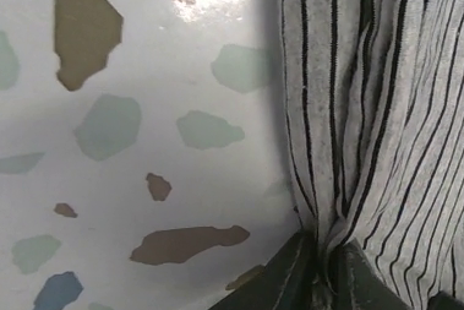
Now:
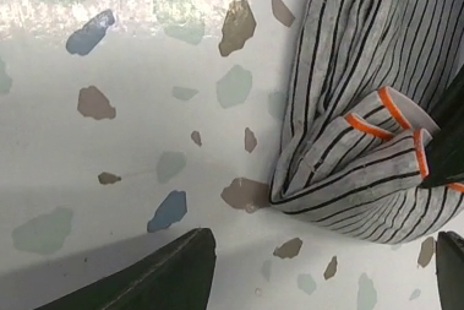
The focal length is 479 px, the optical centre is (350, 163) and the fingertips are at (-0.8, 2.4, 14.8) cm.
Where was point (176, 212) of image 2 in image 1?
[67, 294]
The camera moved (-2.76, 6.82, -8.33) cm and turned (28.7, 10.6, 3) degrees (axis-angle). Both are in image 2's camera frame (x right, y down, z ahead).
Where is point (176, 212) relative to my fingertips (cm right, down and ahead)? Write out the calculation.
Same point in image 1: (67, 294)
Lens distortion: small
Without the rotation = (67, 294) rotated by (-28.7, -10.6, -3) degrees = (-204, 723)
Parallax in y = 723 - 212 = 511 px
Pixels from centre = 723 - 163 = 560 px
Depth = (focal length × move down - pixels from centre × move ahead) / parallax = (479 × 6.82 - 560 × (-8.33)) / 511 = (3266.78 - (-4664.8)) / 511 = 7931.58 / 511 = 15.5 cm
Right of the camera = (x - centre x) × depth / focal length = (176 - 350) × 15.5 / 479 = -5.6 cm
Down from the camera = (y - centre y) × depth / focal length = (212 - 163) × 15.5 / 479 = 1.6 cm
Offset = (right, down, depth) - fingertips = (-5.6, 1.6, 15.5) - (-0.8, 2.4, 14.8) = (-4.8, -0.8, 0.7) cm
Is that point where the fingertips would close? maybe
